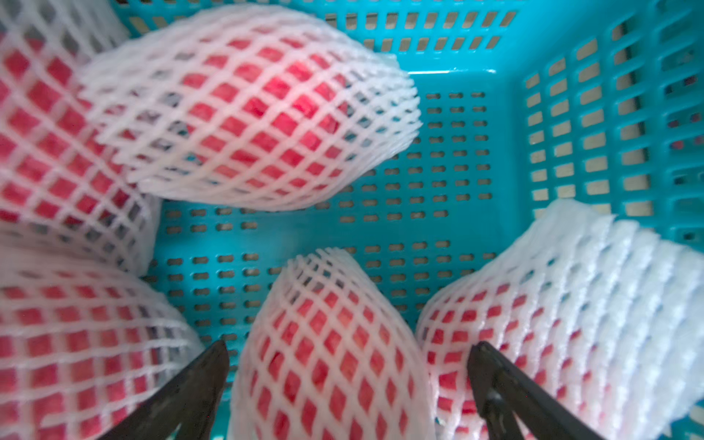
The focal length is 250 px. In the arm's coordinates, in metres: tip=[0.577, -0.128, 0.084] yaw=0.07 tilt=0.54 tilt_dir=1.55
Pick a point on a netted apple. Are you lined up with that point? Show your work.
Netted apple: at (327, 384)
Going straight down, the gripper lands at: (350, 356)
Gap right in the picture ≈ -0.009 m
Gap up in the picture ≈ 0.000 m
Picture right, in the arm's axes = (cos(yaw), sin(yaw)) = (cos(0.07), sin(0.07)) = (0.998, 0.070)
Picture up, in the arm's axes = (-sin(yaw), cos(yaw)) = (-0.070, 0.998)
Move = gap right * picture right + gap up * picture up = -0.009 * (0.998, 0.070) + 0.000 * (-0.070, 0.998) = (-0.009, -0.001) m
Goal = tip + move = (0.577, -0.128) + (-0.009, -0.001) = (0.568, -0.129) m
Distance to move = sqrt((-0.009)^2 + (-0.001)^2) = 0.009 m
Lined up (within 0.02 m)? 0.009 < 0.02, so yes
